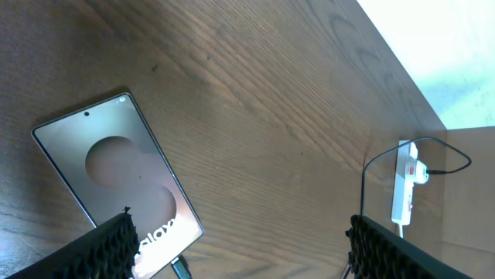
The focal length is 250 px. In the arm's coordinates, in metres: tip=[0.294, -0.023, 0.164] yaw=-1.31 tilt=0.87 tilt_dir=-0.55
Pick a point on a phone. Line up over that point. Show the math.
Phone: pixel (97, 142)
Where the gripper would land: (126, 191)
Error right in the image ≈ -0.025 m
Error up in the image ≈ 0.041 m
Image right, in the arm's axes = (cos(yaw), sin(yaw)) = (cos(-1.31), sin(-1.31)) = (0.258, -0.966)
Image up, in the arm's axes = (-sin(yaw), cos(yaw)) = (0.966, 0.258)
Move = error right × image right + error up × image up = -0.025 × (0.258, -0.966) + 0.041 × (0.966, 0.258) = (0.033, 0.035) m
New position = tip + move = (0.294, -0.023) + (0.033, 0.035) = (0.327, 0.012) m
Distance to move = √(0.033² + 0.035²) = 0.048 m
Lined up already (within 0.02 m)? 0.048 ≥ 0.02, so no
